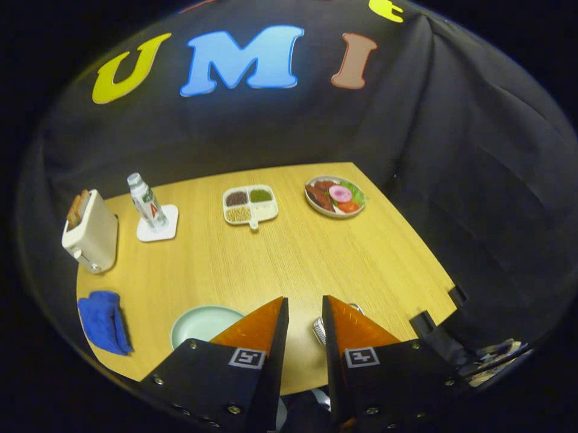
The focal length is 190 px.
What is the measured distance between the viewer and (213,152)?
60.4 centimetres

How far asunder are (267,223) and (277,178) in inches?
10.44

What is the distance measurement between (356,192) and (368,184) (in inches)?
5.51

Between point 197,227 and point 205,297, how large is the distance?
23.3 centimetres

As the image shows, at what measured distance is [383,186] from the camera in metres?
1.016

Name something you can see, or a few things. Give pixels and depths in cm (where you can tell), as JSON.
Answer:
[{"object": "pale green plate", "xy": [198, 323], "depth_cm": 29.7}, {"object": "bottle", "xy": [147, 203], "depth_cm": 41.5}, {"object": "cream toaster", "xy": [91, 236]}, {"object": "white coaster", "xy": [159, 234], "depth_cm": 45.9}, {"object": "blue cloth", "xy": [102, 322]}, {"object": "worktop", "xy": [292, 264], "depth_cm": 44.9}]

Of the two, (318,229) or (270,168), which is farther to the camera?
(270,168)

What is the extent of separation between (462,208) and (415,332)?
59.4 cm

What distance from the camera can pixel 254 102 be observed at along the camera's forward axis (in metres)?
0.483

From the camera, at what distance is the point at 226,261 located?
17.09 inches

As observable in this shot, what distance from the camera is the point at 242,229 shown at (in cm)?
51.6

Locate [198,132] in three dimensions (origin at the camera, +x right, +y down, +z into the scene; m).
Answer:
(-0.296, -0.308, 0.515)

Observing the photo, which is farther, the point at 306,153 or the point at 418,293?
the point at 306,153

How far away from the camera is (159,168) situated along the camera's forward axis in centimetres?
57.0

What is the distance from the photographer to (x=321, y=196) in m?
0.636

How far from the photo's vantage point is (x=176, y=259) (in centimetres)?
41.7

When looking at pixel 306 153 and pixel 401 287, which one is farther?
pixel 306 153

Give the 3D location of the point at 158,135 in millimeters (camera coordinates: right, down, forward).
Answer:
(-432, -298, 458)
